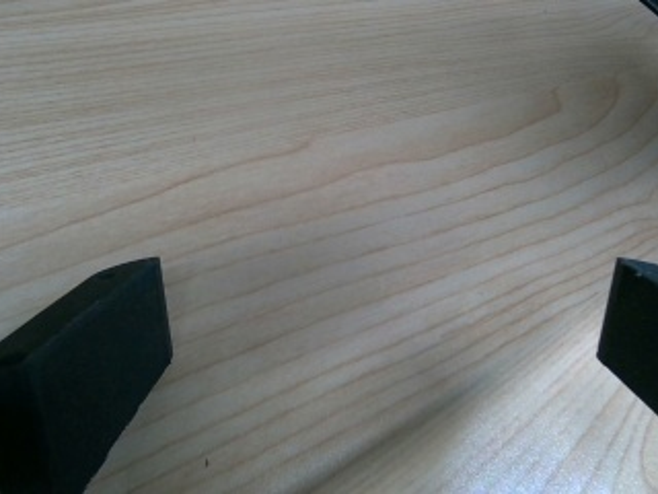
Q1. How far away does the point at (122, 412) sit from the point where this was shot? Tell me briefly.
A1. Roughly 2.9 inches from the viewpoint.

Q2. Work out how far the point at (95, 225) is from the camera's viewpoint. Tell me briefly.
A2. About 5.0 inches.

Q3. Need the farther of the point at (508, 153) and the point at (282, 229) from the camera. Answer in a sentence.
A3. That's the point at (508, 153).

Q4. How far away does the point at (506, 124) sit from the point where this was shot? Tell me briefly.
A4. Approximately 8.2 inches.

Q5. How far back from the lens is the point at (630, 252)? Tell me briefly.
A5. Around 7.2 inches.

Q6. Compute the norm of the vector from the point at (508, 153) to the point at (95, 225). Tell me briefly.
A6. ~6.6 inches

